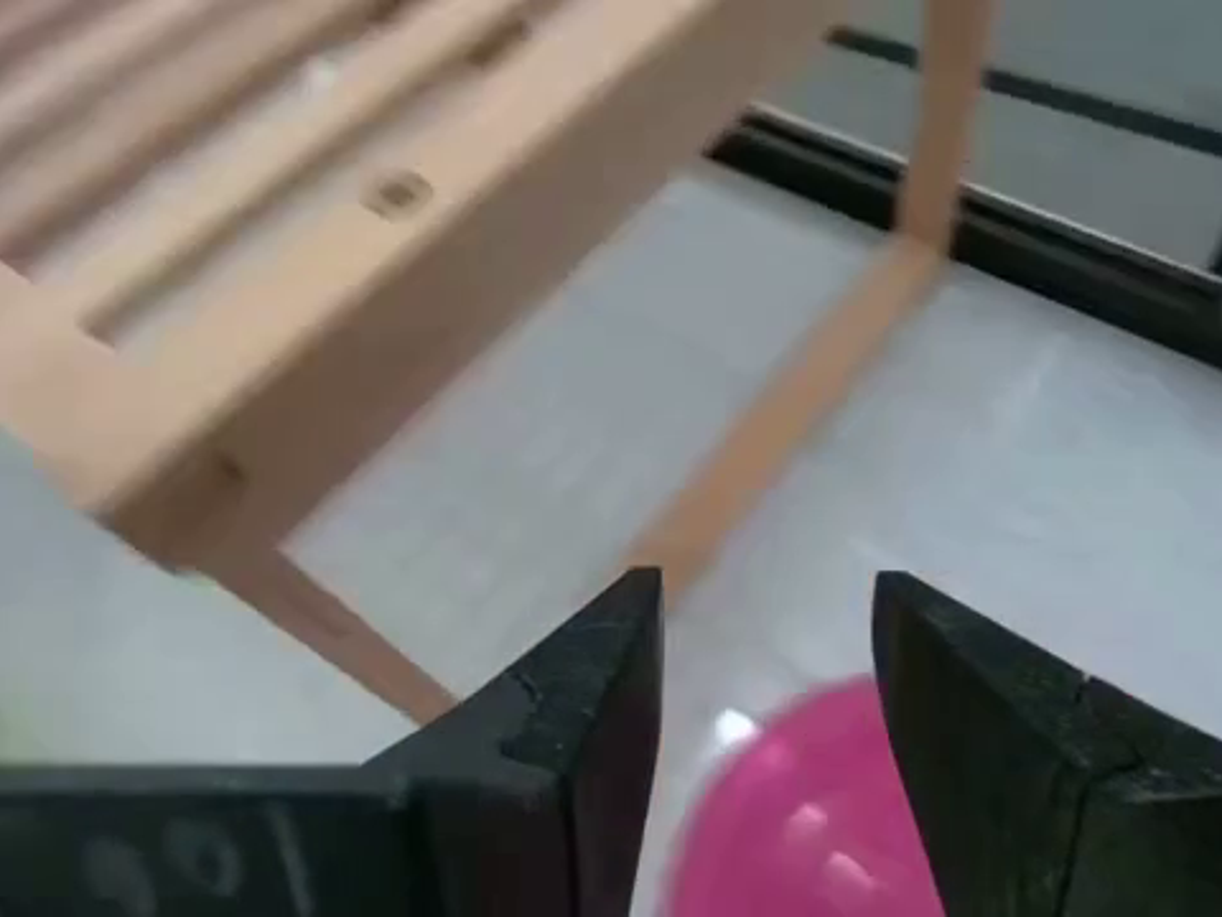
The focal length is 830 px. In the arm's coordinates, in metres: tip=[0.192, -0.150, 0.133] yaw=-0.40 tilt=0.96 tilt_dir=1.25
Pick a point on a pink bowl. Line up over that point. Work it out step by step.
Pink bowl: pixel (800, 844)
Going straight down, the gripper lands at: (792, 821)
Offset right in the picture ≈ 0.002 m
Offset up in the picture ≈ -0.006 m
Picture right, in the arm's axes = (cos(yaw), sin(yaw)) = (cos(-0.40), sin(-0.40)) = (0.921, -0.389)
Picture up, in the arm's axes = (-sin(yaw), cos(yaw)) = (0.389, 0.921)
Move = offset right × picture right + offset up × picture up = 0.002 × (0.921, -0.389) + (-0.006) × (0.389, 0.921) = (0.000, -0.006) m
Target = tip + move = (0.192, -0.150) + (0.000, -0.006) = (0.192, -0.156) m
Length of the move = √(0.000² + (-0.006)²) = 0.006 m
Lined up before moving (within 0.02 m)? 0.006 < 0.02, so yes
